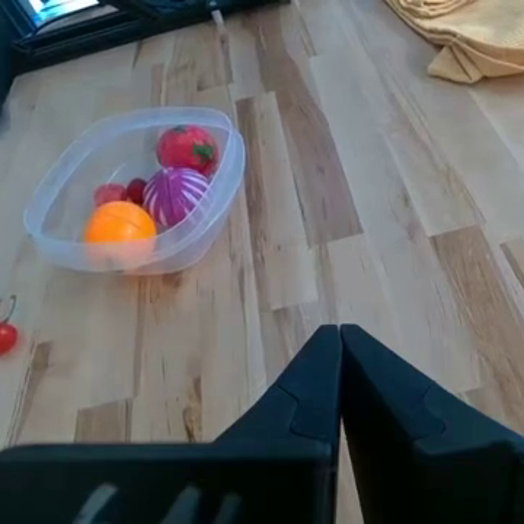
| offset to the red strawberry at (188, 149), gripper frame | 0.103 m left / 0.007 m up / 0.305 m forward. |
